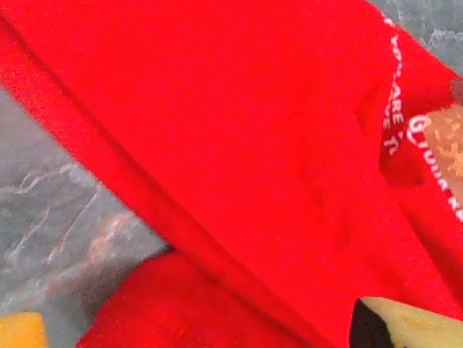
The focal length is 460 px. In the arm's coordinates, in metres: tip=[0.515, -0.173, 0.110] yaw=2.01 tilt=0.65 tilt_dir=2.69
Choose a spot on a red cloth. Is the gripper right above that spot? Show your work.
Red cloth: pixel (211, 73)
Going straight down, the gripper lands at: (77, 235)
Error right in the image ≈ 0.046 m
Error up in the image ≈ 0.059 m
Image right, in the arm's axes = (cos(yaw), sin(yaw)) = (cos(2.01), sin(2.01)) = (-0.425, 0.905)
Image up, in the arm's axes = (-sin(yaw), cos(yaw)) = (-0.905, -0.425)
Move = error right * image right + error up * image up = 0.046 * (-0.425, 0.905) + 0.059 * (-0.905, -0.425) = (-0.073, 0.017) m
New position = tip + move = (0.515, -0.173) + (-0.073, 0.017) = (0.442, -0.156) m
Length of the move = sqrt((-0.073)^2 + 0.017^2) = 0.075 m
Lined up (within 0.02 m)? 0.075 >= 0.02, so no
